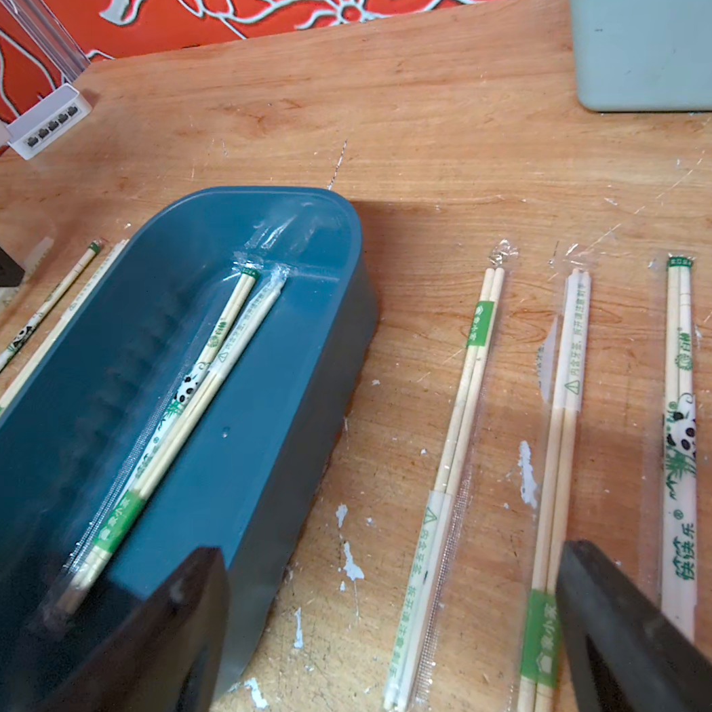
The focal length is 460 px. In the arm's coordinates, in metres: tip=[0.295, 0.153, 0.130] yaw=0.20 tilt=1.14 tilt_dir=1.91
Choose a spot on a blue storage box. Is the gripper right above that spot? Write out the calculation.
Blue storage box: at (150, 296)
Where the gripper would land: (476, 624)
Offset right in the image ≈ -0.189 m
Offset up in the image ≈ 0.168 m
Image right, in the arm's axes = (cos(yaw), sin(yaw)) = (cos(0.20), sin(0.20)) = (0.980, 0.199)
Image up, in the arm's axes = (-sin(yaw), cos(yaw)) = (-0.199, 0.980)
Move = offset right * image right + offset up * image up = -0.189 * (0.980, 0.199) + 0.168 * (-0.199, 0.980) = (-0.219, 0.127) m
Target = tip + move = (0.295, 0.153) + (-0.219, 0.127) = (0.076, 0.280) m
Distance to move = sqrt((-0.219)^2 + 0.127^2) = 0.253 m
Lined up (within 0.02 m)? 0.253 >= 0.02, so no
